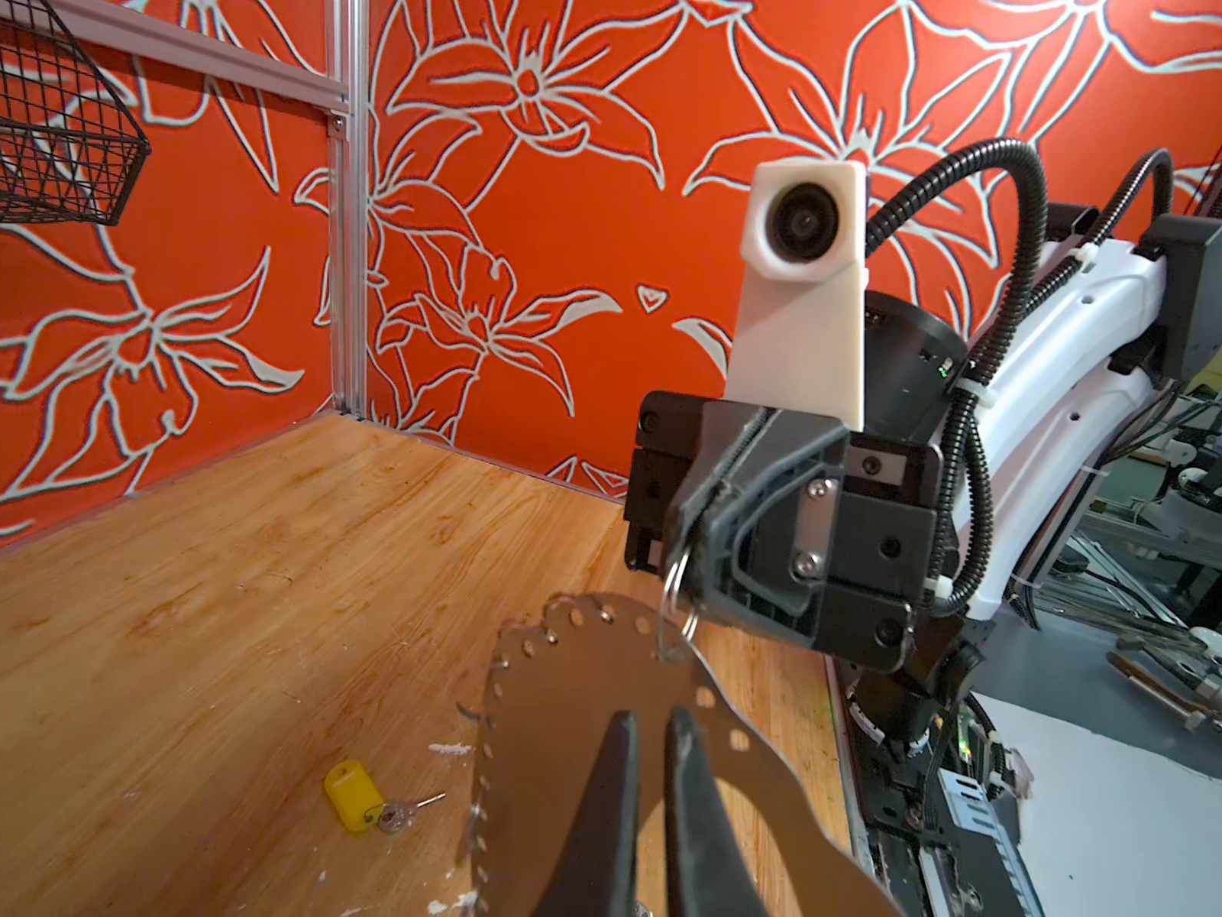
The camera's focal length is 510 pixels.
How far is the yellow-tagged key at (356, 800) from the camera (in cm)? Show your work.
True span ≈ 4.6 cm
Edges: (335, 766), (372, 824)
Span in pixels = √((372 - 335)² + (824 - 766)²) = 69 px
Depth = focal length · true span / span in pixels = 510 · 4.6 / 69 = 34.0 cm
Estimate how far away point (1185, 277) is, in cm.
28.5
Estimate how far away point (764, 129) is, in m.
0.607
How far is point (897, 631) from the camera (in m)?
0.153
